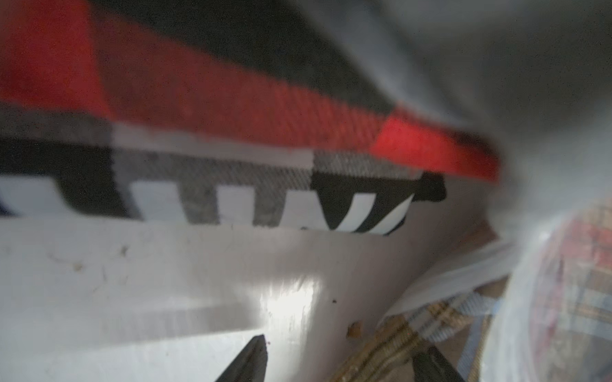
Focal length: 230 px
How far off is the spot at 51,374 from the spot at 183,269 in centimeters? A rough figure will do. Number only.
6
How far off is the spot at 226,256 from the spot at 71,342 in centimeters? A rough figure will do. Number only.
6
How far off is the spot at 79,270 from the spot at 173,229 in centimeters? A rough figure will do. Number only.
3
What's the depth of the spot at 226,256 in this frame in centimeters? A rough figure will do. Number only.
9
